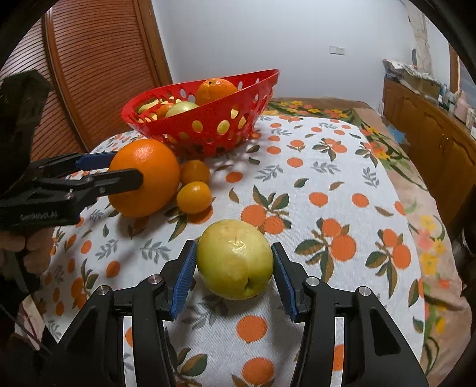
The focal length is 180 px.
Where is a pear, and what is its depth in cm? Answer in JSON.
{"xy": [235, 259], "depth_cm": 9.4}
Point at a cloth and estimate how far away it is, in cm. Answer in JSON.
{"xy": [327, 179], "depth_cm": 19.3}
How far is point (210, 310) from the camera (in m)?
0.118
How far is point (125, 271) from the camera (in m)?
0.148
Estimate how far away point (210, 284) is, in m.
0.099
